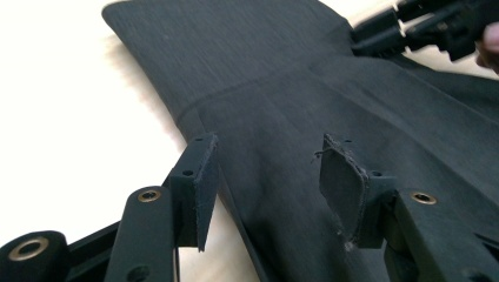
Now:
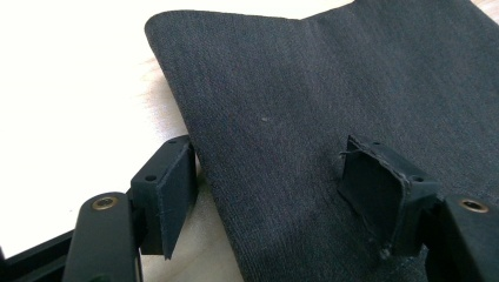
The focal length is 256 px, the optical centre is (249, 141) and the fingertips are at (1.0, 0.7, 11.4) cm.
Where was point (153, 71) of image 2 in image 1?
[111, 38]
